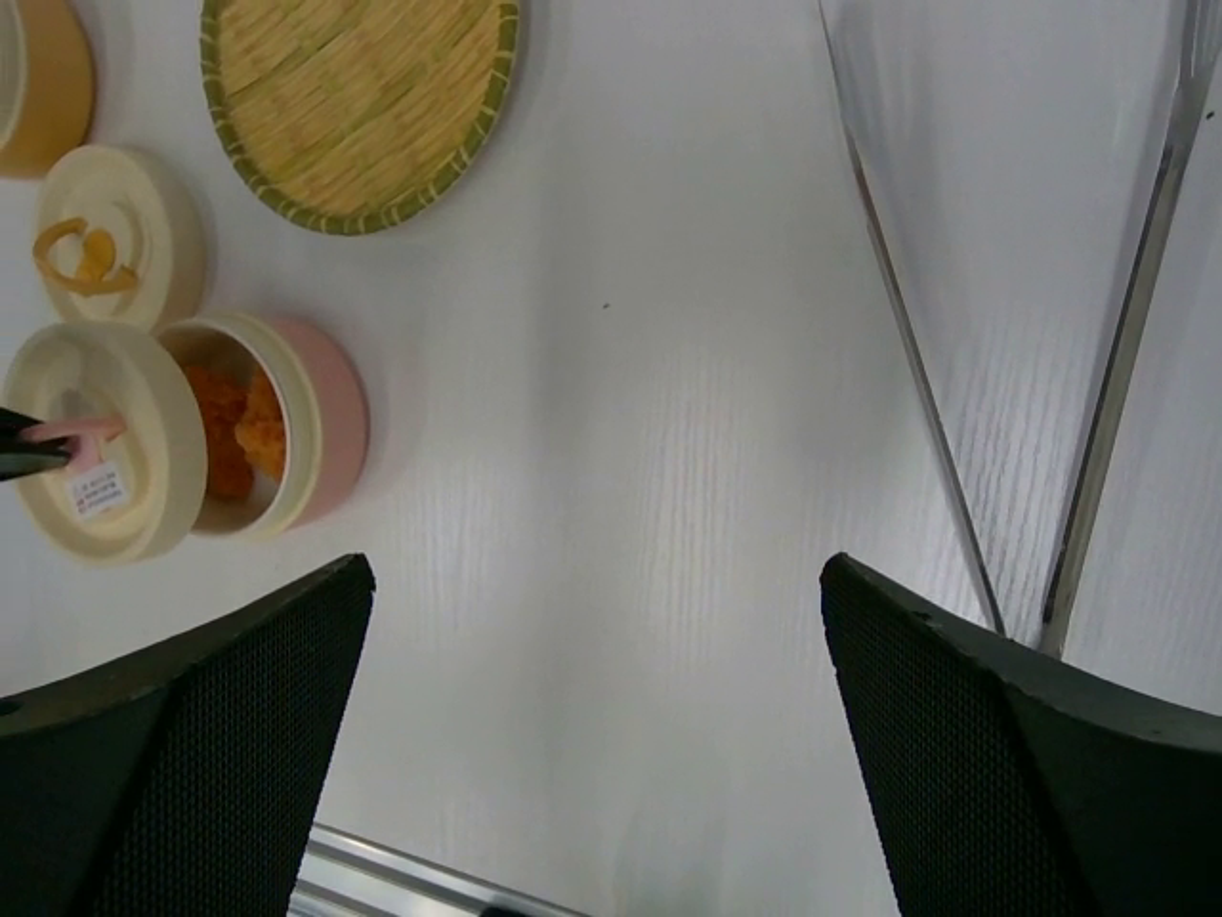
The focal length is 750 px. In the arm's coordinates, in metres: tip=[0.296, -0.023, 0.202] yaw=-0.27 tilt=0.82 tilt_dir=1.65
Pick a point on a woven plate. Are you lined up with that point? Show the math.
Woven plate: pixel (363, 96)
Where the gripper would land if lowered straight down: (747, 465)
Error right in the picture ~ -0.187 m
Error up in the picture ~ 0.172 m
Picture right, in the arm's axes = (cos(yaw), sin(yaw)) = (cos(-0.27), sin(-0.27)) = (0.964, -0.267)
Picture up, in the arm's axes = (-sin(yaw), cos(yaw)) = (0.267, 0.964)
Move = error right * picture right + error up * picture up = -0.187 * (0.964, -0.267) + 0.172 * (0.267, 0.964) = (-0.134, 0.216) m
Goal = tip + move = (0.296, -0.023) + (-0.134, 0.216) = (0.162, 0.193) m
Distance to move = sqrt((-0.134)**2 + 0.216**2) = 0.254 m
Lined up (within 0.02 m)? 0.254 >= 0.02, so no
